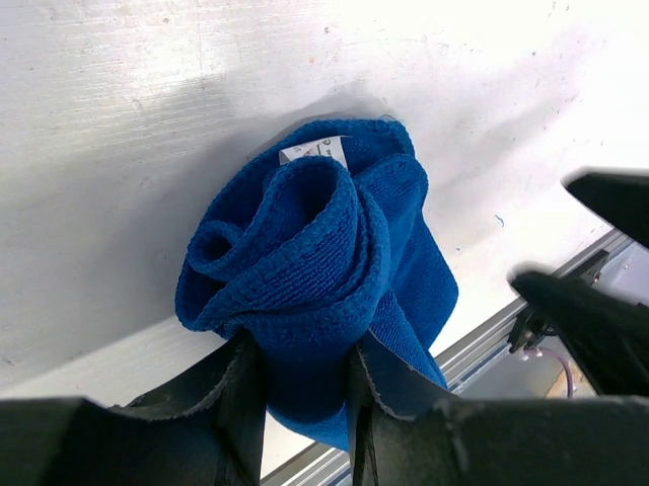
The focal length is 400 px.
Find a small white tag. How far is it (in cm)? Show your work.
Location: (328, 147)
Endpoints: (284, 149), (343, 151)
Apparent span = √((343 − 284)² + (151 − 149)²) = 59 px
True span ≈ 2.1 cm
Distance from the camera = focal length × true span ÷ apparent span = 400 × 2.1 ÷ 59 = 14.2 cm
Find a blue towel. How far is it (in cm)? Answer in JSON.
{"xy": [311, 253], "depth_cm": 9.7}
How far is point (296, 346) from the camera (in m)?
0.104
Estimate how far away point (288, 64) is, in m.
0.123
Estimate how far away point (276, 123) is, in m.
0.131
